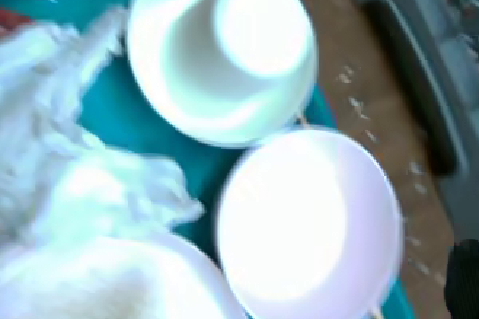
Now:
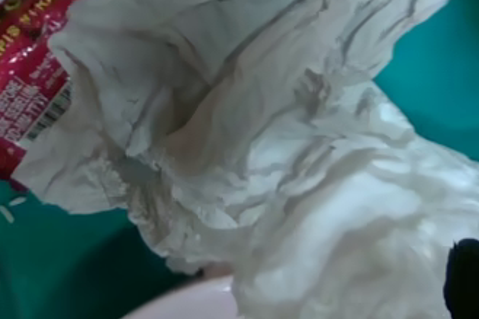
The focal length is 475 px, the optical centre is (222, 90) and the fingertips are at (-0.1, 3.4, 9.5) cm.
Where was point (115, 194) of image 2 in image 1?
out of view
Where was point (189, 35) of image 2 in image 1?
out of view
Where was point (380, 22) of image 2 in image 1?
[68, 92]
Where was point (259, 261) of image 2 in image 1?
[29, 217]
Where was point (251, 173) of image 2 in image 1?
[18, 178]
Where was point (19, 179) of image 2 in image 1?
out of view
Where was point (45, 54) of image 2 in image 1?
out of view
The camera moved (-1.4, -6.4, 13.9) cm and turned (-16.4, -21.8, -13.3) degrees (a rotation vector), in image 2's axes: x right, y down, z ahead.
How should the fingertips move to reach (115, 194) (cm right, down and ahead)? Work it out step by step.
Match in image 1: out of view, so can't triangulate
Depth by eye ~ 13.6 cm
Right of the camera = (x - centre x) * depth / focal length = (115 - 222) * 13.6 / 475 = -3.1 cm
Down from the camera = (y - centre y) * depth / focal length = (194 - 90) * 13.6 / 475 = 3.0 cm
From the fingertips = (right, down, depth) - fingertips = (-3.1, 3.0, 13.6) - (-0.1, 3.4, 9.5) = (-3.0, -0.4, 4.1) cm
Would closing now pinch that exact spot? no
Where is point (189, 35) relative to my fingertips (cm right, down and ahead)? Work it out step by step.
Match in image 1: out of view, so can't triangulate
Depth by eye ~ 12.1 cm
Right of the camera = (x - centre x) * depth / focal length = (189 - 222) * 12.1 / 475 = -0.8 cm
Down from the camera = (y - centre y) * depth / focal length = (35 - 90) * 12.1 / 475 = -1.4 cm
From the fingertips = (right, down, depth) - fingertips = (-0.8, -1.4, 12.1) - (-0.1, 3.4, 9.5) = (-0.7, -4.8, 2.6) cm
Would closing now pinch that exact spot? no
